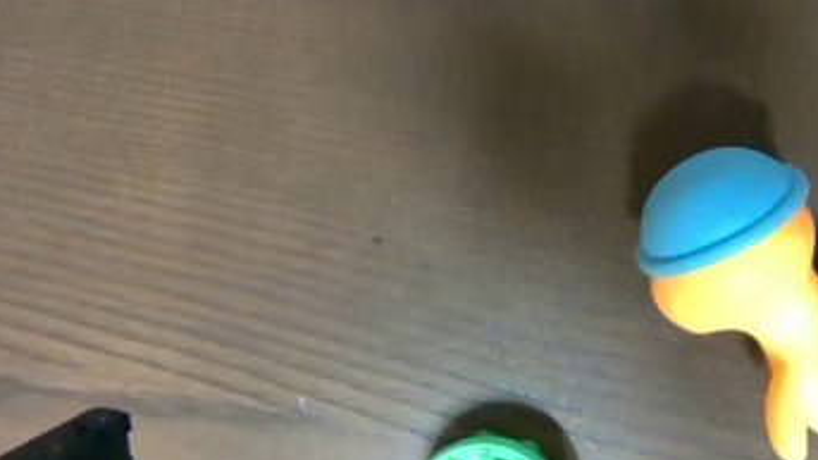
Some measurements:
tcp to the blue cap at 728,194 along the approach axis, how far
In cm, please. 12.0 centimeters.
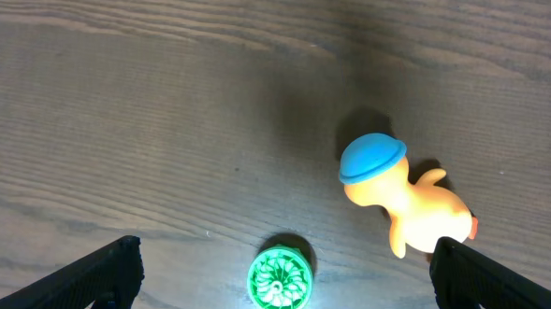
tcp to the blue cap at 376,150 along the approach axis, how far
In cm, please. 12.0 centimeters.
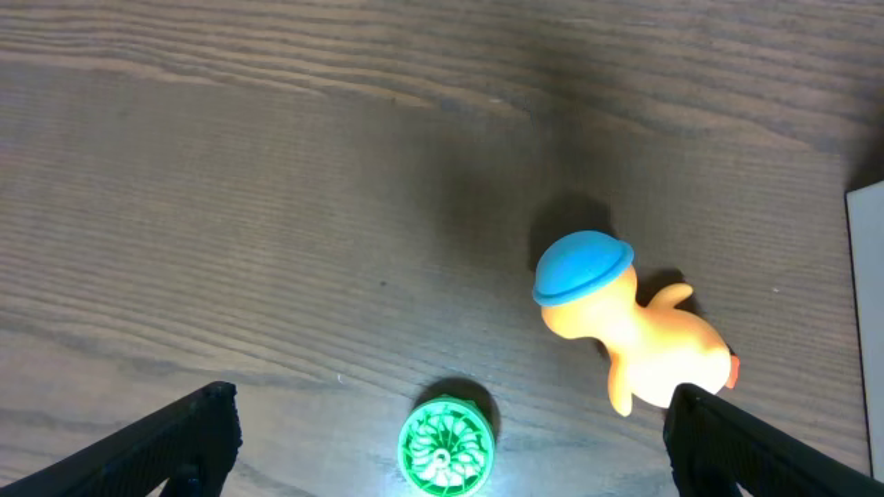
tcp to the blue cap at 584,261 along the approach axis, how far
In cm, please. 11.8 centimeters.
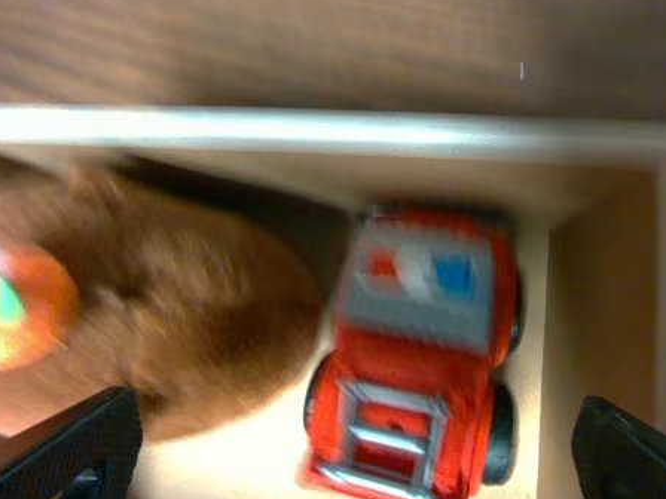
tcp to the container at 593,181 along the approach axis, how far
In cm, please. 4.6 centimeters.
